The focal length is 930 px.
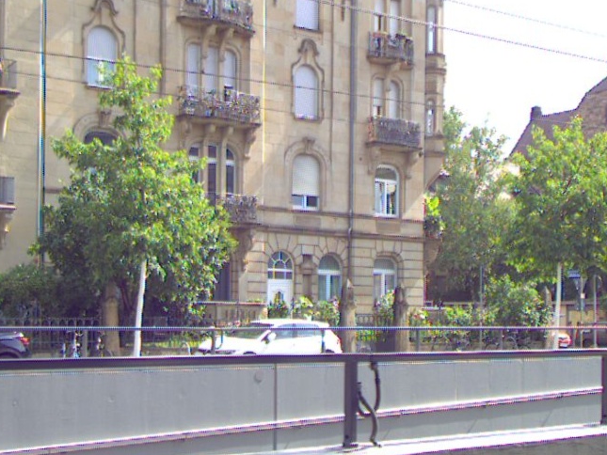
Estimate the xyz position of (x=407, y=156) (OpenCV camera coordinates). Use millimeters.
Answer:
(4441, -2924, 41116)

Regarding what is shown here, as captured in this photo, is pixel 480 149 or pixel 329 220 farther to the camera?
pixel 480 149

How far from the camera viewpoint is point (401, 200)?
4113 cm

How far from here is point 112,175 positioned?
70.5ft

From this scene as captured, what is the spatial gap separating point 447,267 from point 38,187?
4134 cm

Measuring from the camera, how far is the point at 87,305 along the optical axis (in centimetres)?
2790

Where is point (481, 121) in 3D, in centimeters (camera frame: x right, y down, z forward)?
(1145, -650, 6227)

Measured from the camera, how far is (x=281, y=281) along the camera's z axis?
1475 inches

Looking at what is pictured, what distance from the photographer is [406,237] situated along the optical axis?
135 feet

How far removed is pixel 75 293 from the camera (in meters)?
26.8

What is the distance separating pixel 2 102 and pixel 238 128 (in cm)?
948

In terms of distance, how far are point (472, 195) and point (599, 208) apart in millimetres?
30417

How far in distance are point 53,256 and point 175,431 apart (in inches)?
612

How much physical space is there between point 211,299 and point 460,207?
3206 centimetres

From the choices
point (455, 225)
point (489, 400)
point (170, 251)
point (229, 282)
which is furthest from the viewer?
point (455, 225)

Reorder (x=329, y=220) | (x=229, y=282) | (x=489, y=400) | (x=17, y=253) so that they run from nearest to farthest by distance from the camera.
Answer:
(x=489, y=400)
(x=17, y=253)
(x=229, y=282)
(x=329, y=220)

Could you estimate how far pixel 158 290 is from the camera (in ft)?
97.0

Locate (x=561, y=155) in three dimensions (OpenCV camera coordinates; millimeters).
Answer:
(8665, -2273, 32401)

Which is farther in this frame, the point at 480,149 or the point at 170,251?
the point at 480,149

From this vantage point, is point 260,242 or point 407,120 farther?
point 407,120

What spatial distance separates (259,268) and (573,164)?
1212 cm

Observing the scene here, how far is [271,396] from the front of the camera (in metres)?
13.6

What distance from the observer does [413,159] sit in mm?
41815
